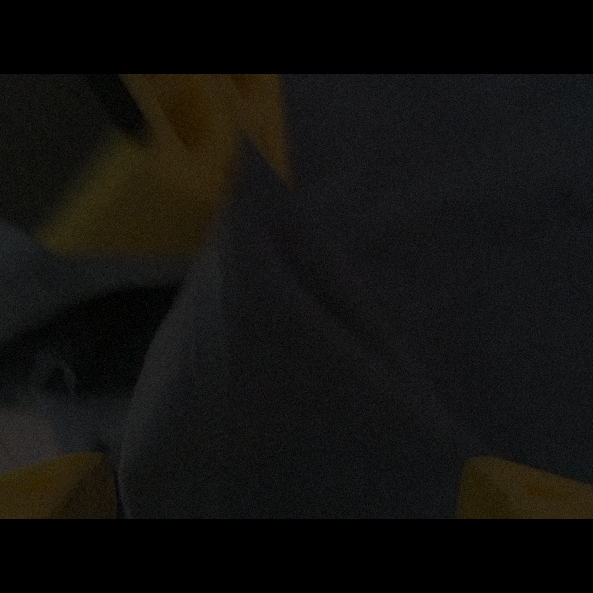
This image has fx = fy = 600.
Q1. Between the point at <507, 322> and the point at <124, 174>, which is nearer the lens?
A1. the point at <124, 174>

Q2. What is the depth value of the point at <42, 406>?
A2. 22.0 centimetres

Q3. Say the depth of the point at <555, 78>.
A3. 32.0 centimetres

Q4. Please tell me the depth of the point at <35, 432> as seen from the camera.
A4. 21.9 centimetres

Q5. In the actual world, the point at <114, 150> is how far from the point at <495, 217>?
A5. 22.4 centimetres

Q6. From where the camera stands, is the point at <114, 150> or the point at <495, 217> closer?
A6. the point at <114, 150>

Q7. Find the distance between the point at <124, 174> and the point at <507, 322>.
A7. 20.2 centimetres

